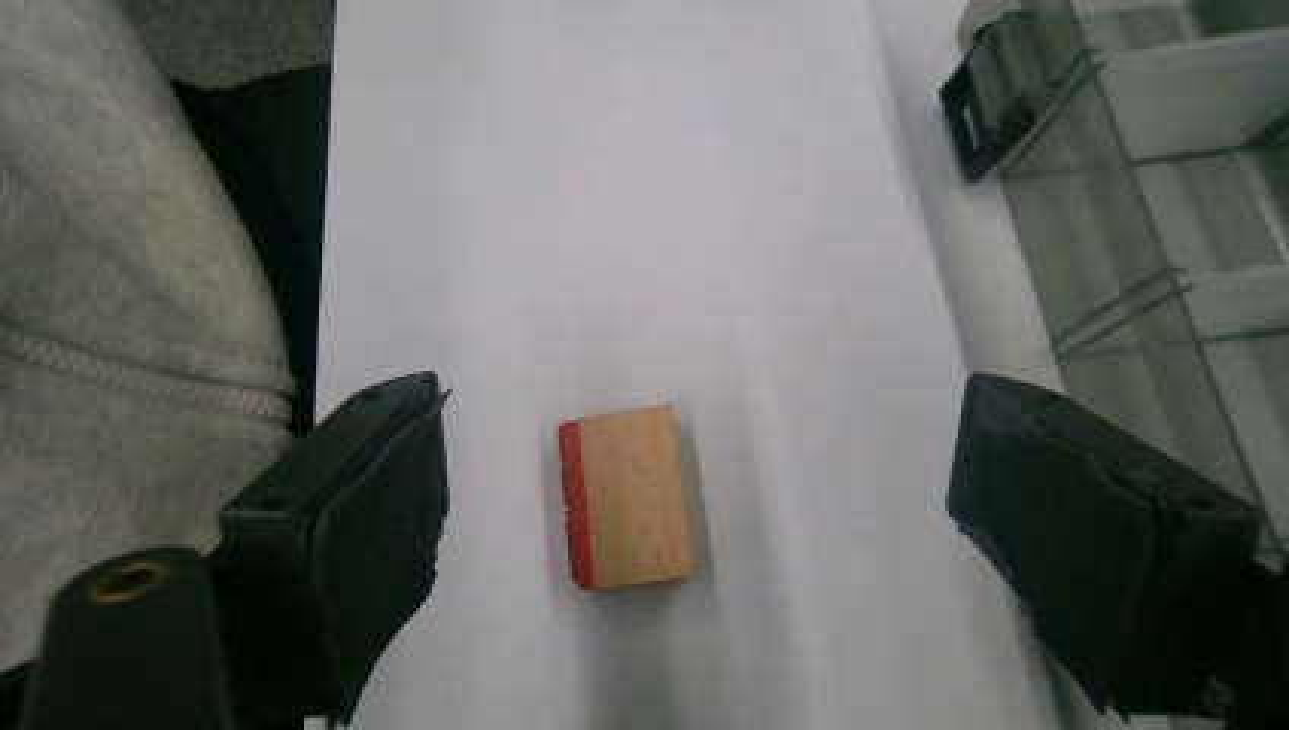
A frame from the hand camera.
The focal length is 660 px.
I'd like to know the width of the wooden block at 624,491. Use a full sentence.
The breadth of the wooden block at 624,491 is about 2.4 centimeters.
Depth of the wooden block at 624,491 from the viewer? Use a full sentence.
The wooden block at 624,491 appears at a camera distance of 13.4 centimeters.
